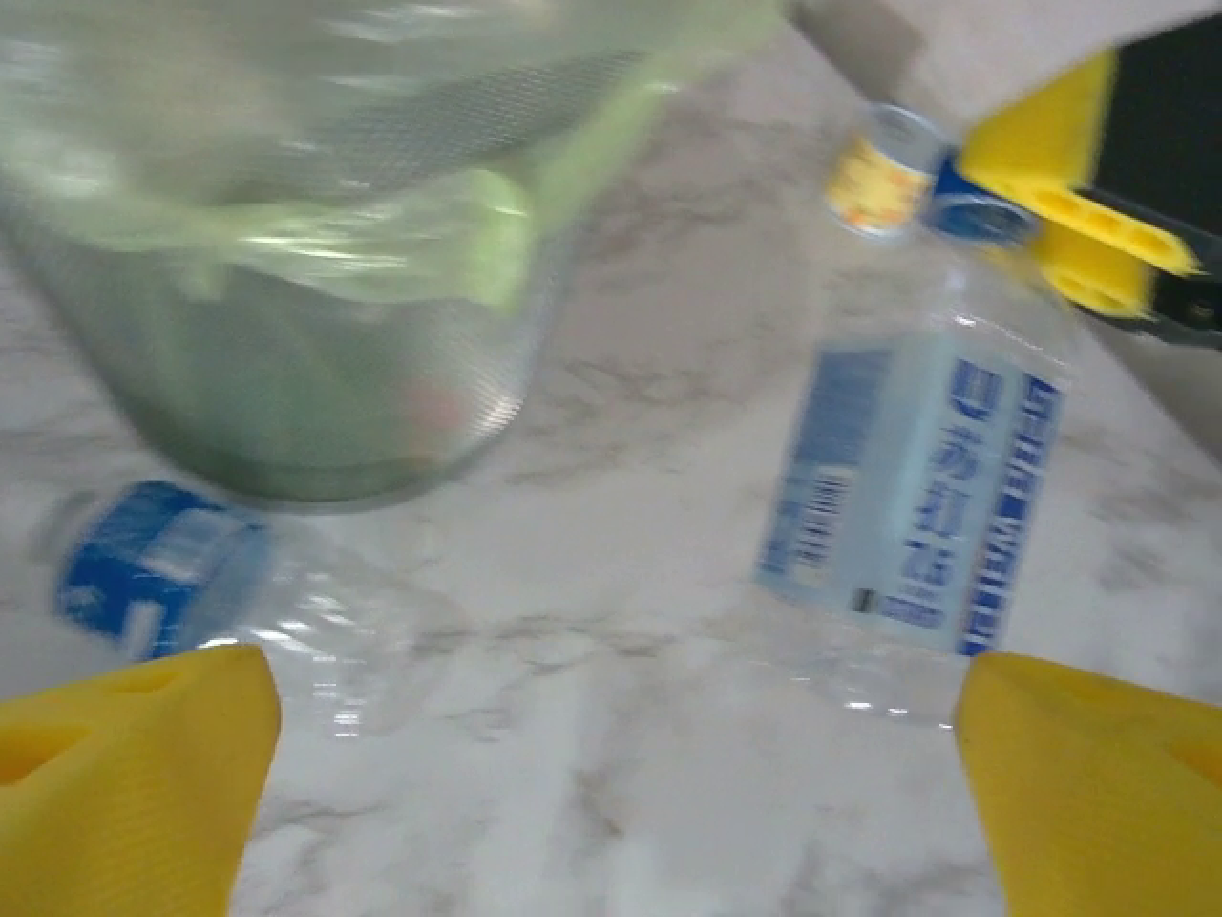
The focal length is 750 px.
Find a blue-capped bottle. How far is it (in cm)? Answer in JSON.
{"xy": [930, 411], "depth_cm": 18.3}
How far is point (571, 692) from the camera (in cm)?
33.9
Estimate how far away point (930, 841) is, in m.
0.35
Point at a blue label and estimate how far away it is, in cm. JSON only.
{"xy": [163, 545], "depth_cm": 26.6}
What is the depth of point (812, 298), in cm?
51.4
